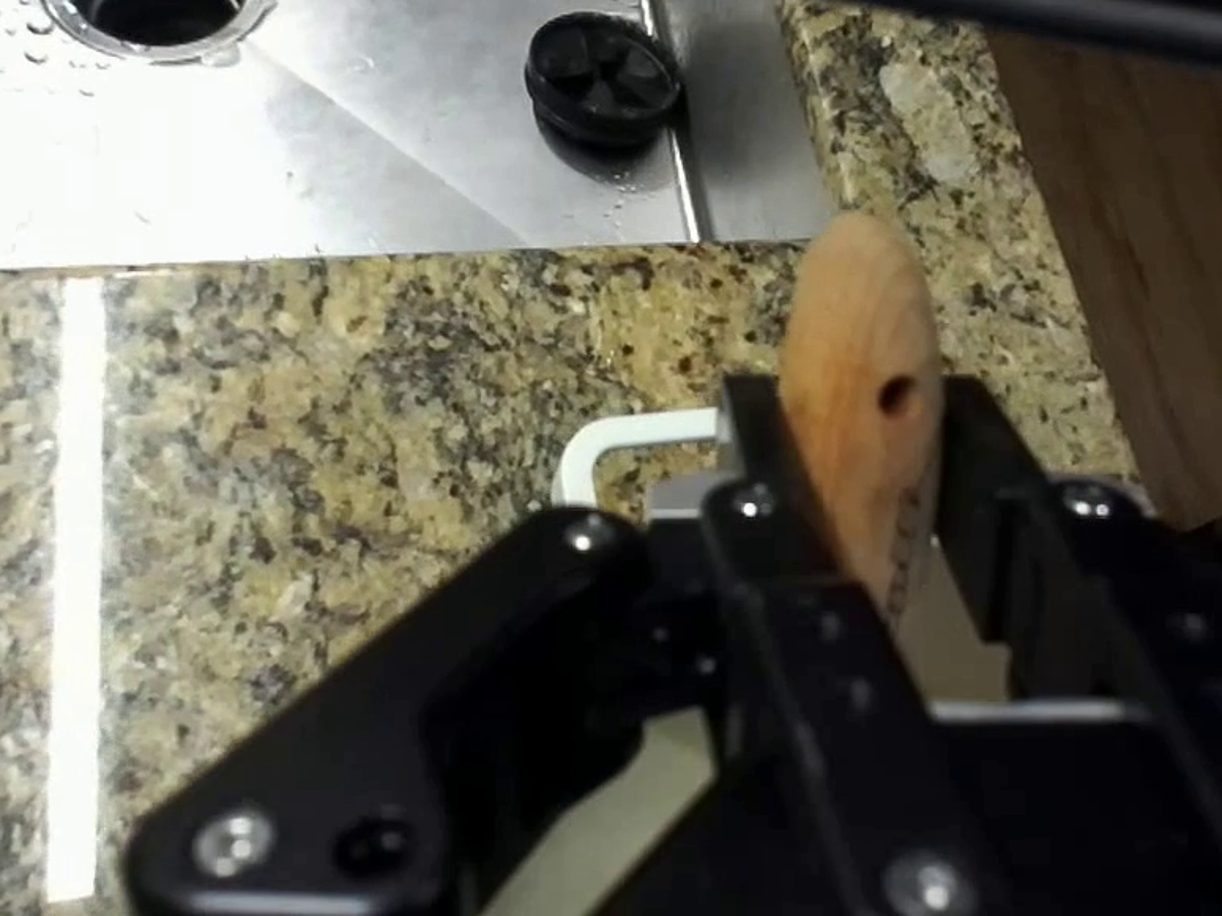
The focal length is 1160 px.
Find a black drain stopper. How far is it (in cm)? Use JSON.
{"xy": [601, 67], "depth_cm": 62.8}
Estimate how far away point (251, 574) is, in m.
0.346
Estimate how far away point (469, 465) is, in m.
0.376
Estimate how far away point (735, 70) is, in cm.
56.9
